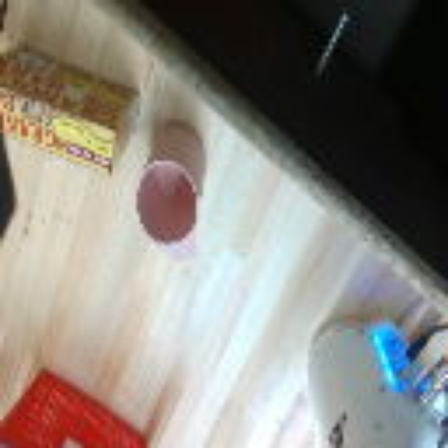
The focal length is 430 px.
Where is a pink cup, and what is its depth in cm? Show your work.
Position in the image: (169, 190)
Edges: (142, 189), (197, 196)
Size in the image = sqrt((197 - 142)^2 + (196 - 189)^2) = 55 px
Actual size: about 7.2 cm
Distance from the camera = focal length * actual size / size in the image = 430 * 7.2 / 55 = 56.3 cm
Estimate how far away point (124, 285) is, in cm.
67.0
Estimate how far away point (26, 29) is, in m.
0.548
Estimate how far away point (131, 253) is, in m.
0.650
